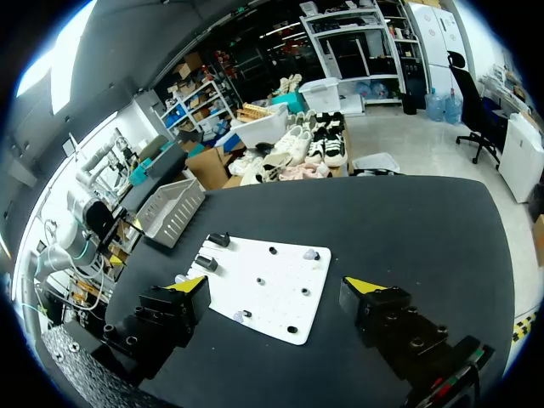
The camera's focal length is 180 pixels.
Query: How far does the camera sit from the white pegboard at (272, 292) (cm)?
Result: 26.6 cm.
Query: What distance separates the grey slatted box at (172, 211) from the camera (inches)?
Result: 18.5 in.
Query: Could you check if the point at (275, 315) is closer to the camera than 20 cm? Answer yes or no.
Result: No.
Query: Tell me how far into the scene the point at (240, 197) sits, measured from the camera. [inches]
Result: 19.6 in.
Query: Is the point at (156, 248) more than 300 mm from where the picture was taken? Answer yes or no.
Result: Yes.
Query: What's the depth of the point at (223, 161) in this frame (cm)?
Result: 180.6 cm.
